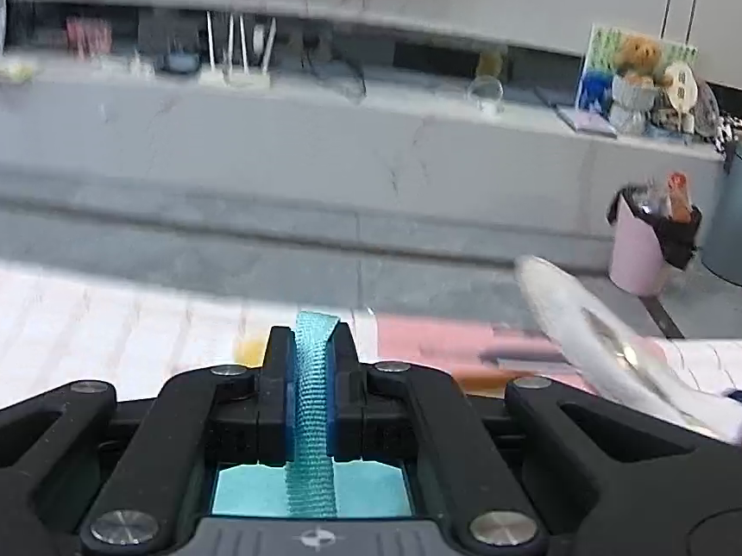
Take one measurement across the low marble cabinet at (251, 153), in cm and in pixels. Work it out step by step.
Physical span: about 30.5 cm
Edges: (247, 194), (260, 82)
Span in pixels = sqrt((260 - 247)^2 + (194 - 82)^2) = 113 px
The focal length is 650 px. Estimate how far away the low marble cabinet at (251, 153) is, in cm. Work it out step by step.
Depth = focal length * physical span / span in pixels = 650 * 30.5 / 113 = 175.4 cm
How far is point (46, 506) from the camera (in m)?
0.065
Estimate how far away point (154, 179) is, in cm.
175.3
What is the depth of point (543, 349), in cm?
55.0
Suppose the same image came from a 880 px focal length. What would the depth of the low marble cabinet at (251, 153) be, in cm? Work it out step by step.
Depth = focal length * physical span / span in pixels = 880 * 30.5 / 113 = 237.5 cm
